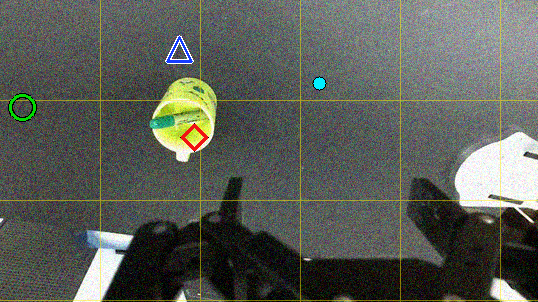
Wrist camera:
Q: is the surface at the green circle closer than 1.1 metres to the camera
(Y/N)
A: Y
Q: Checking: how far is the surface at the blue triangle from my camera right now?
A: 0.474 metres
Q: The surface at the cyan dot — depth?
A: 0.526 metres
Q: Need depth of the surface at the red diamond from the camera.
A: 0.487 metres
